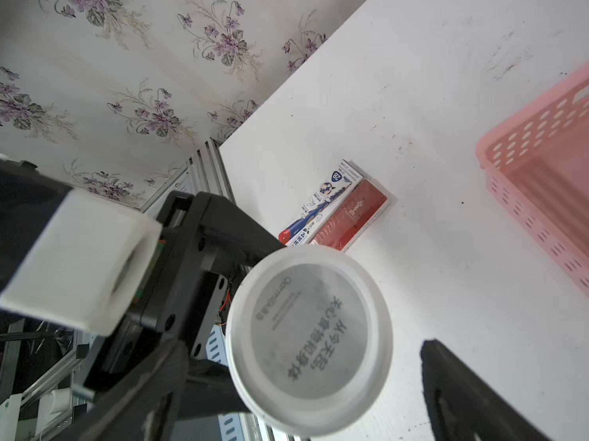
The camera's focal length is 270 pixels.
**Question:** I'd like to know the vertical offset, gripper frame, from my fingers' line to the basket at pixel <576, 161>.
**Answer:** Up: 0.003 m.

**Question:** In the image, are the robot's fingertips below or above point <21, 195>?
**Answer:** Below.

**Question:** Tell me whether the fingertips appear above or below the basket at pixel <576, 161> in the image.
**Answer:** Below.

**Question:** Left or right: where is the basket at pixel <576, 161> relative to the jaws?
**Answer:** Right.

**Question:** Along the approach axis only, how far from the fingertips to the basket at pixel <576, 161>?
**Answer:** 0.202 m.

